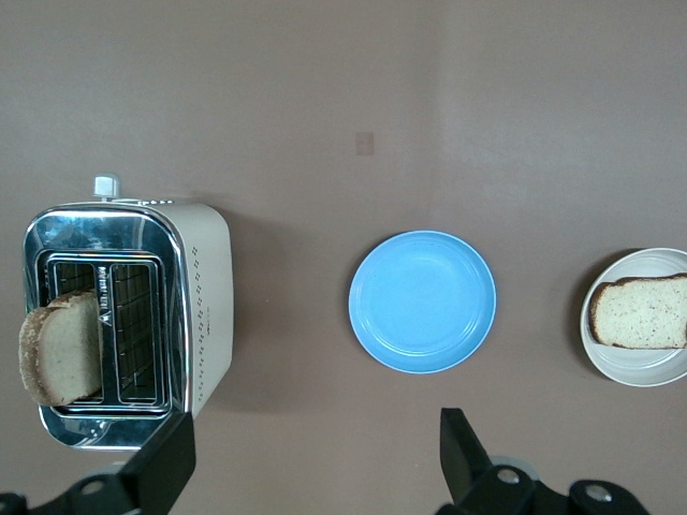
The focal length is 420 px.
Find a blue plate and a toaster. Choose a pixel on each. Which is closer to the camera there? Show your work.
Blue plate: pixel (423, 290), depth ≈ 57.2 cm
Toaster: pixel (154, 258), depth ≈ 38.3 cm
Compare the depths: 38.3 < 57.2
Answer: toaster
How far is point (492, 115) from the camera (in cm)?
54.5
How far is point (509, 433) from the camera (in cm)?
61.4
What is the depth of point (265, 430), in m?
0.61
